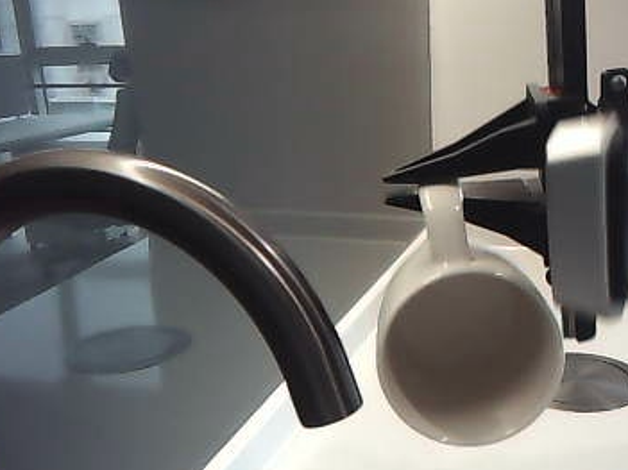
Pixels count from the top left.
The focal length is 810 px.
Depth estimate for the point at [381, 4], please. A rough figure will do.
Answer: 126 centimeters
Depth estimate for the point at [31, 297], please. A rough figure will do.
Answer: 57 centimeters
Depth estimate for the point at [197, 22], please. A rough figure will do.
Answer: 77 centimeters
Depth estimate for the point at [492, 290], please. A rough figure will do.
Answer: 38 centimeters
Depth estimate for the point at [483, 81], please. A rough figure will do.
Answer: 151 centimeters
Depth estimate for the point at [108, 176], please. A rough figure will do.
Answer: 30 centimeters
